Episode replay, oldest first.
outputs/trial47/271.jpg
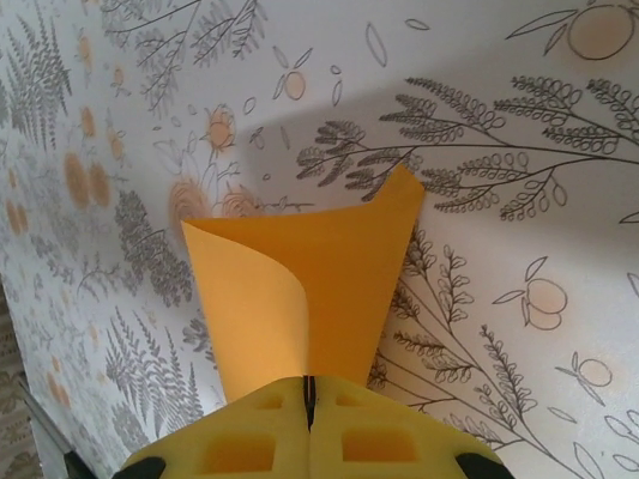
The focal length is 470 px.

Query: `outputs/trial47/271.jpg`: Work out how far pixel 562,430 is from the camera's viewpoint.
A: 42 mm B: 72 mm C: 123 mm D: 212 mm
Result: C
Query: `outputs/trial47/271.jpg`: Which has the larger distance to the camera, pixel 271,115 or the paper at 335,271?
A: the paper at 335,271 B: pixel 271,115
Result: B
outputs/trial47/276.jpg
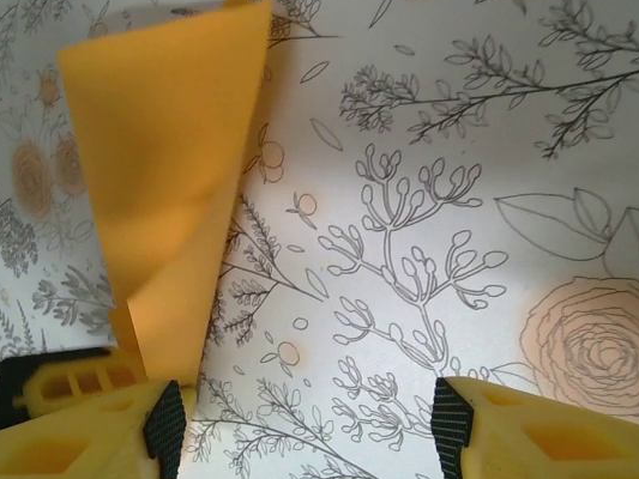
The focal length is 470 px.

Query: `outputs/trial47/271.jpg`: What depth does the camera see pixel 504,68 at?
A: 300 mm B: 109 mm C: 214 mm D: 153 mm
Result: B
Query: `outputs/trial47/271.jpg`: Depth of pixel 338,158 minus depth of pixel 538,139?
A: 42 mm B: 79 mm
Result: A
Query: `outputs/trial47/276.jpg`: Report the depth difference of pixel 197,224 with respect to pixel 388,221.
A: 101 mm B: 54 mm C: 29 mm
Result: C
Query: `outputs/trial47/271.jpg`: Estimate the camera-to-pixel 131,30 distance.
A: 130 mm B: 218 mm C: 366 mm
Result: B
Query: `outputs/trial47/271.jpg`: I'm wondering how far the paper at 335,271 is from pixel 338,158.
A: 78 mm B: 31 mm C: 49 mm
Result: C
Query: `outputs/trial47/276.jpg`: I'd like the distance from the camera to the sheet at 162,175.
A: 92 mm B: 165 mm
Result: B
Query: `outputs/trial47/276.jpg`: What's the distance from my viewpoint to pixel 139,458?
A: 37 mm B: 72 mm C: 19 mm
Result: B
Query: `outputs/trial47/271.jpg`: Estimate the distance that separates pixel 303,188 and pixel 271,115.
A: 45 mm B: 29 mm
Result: B
